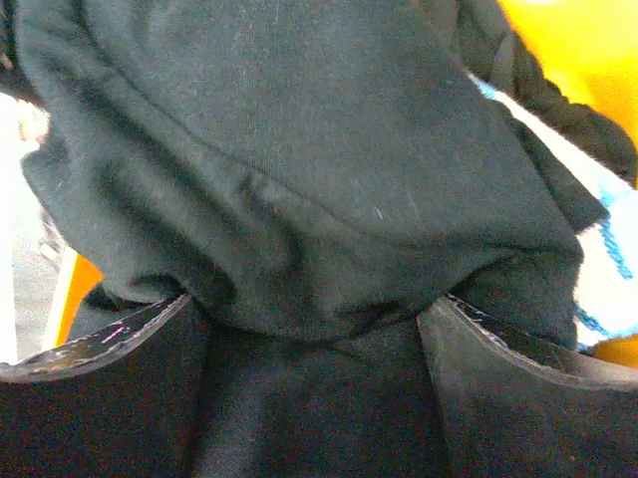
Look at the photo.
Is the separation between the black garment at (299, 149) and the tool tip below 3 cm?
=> No
